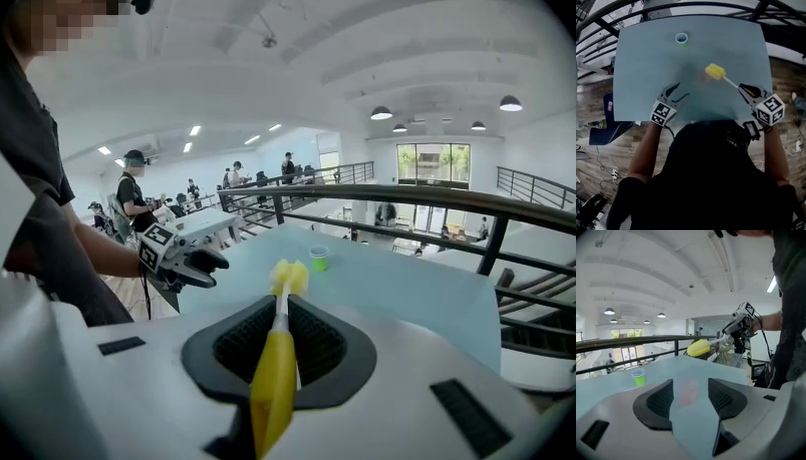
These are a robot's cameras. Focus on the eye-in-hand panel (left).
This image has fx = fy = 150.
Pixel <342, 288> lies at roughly 483 millimetres from the camera.
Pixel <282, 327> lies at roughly 96 millimetres from the camera.
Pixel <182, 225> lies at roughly 1536 millimetres from the camera.
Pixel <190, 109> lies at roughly 1649 millimetres from the camera.
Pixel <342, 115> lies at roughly 4072 millimetres from the camera.
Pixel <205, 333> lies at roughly 63 millimetres from the camera.
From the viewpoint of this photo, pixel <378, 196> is 659 millimetres away.
